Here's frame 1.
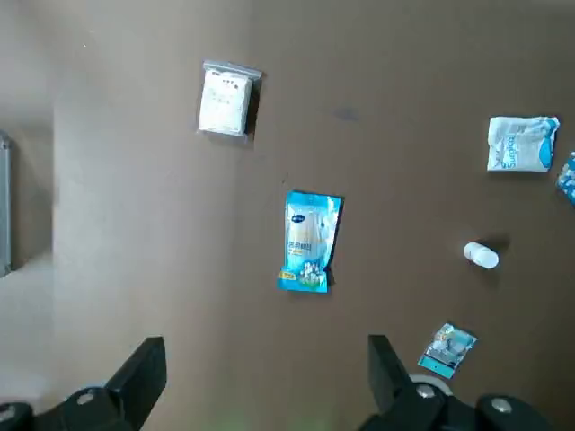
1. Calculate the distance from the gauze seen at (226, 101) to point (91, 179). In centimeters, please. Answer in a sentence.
The distance separating the gauze seen at (226, 101) and point (91, 179) is roughly 27.3 centimetres.
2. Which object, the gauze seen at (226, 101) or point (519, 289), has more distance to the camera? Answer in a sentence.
Between the gauze seen at (226, 101) and point (519, 289), the greater distance from the camera belongs to point (519, 289).
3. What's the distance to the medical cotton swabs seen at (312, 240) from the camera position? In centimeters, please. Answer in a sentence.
Seen from the camera, the medical cotton swabs seen at (312, 240) lie at a depth of 60.8 centimetres.
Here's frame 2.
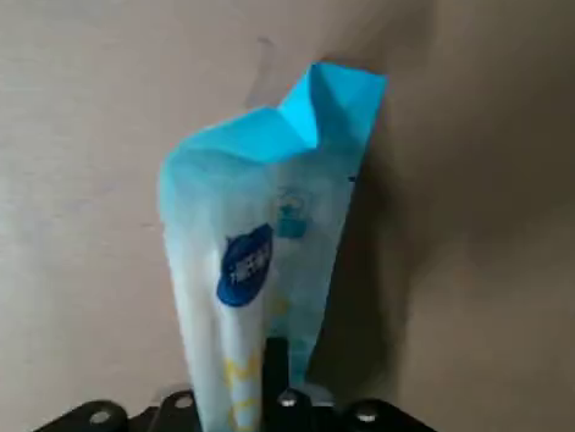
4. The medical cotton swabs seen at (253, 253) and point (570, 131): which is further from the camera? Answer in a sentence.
Of the medical cotton swabs seen at (253, 253) and point (570, 131), the more remote from the camera is point (570, 131).
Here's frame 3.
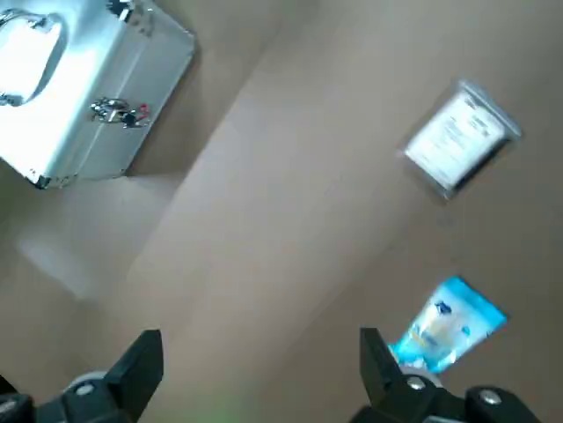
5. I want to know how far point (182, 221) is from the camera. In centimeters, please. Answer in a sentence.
The distance between the lens and point (182, 221) is 54.7 centimetres.
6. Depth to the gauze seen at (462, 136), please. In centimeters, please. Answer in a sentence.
Along the camera's viewing axis, the gauze seen at (462, 136) is 40.6 centimetres out.
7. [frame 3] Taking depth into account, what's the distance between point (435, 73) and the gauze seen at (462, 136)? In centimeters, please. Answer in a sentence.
Going straight from point (435, 73) to the gauze seen at (462, 136) covers 8.6 centimetres.
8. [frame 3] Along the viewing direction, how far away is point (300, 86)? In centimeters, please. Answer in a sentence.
The distance between the lens and point (300, 86) is 46.1 centimetres.
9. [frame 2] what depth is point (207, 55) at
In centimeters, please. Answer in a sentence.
The distance from the camera to point (207, 55) is 13.1 centimetres.
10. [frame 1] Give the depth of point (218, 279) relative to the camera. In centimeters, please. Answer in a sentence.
The depth at point (218, 279) is 63.1 centimetres.
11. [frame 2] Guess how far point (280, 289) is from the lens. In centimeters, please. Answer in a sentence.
Relative to the camera, point (280, 289) sits at a depth of 14.3 centimetres.
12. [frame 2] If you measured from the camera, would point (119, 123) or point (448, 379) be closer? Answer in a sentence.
Measured from the camera, the closer of point (119, 123) and point (448, 379) is point (119, 123).
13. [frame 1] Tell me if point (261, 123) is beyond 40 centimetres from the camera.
Yes
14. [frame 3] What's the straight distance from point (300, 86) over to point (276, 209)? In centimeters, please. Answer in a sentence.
The segment joining point (300, 86) and point (276, 209) has a length of 17.4 centimetres.
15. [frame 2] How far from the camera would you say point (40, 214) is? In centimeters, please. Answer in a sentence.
Point (40, 214) lies at roughly 15.1 centimetres from the camera.
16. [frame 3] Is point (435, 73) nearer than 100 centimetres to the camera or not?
Yes
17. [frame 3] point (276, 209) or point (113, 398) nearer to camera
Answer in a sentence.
In the depth comparison of point (276, 209) and point (113, 398), the closer one is point (113, 398).
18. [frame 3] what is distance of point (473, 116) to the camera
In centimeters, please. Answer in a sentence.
Seen from the camera, point (473, 116) lies at a depth of 39.9 centimetres.
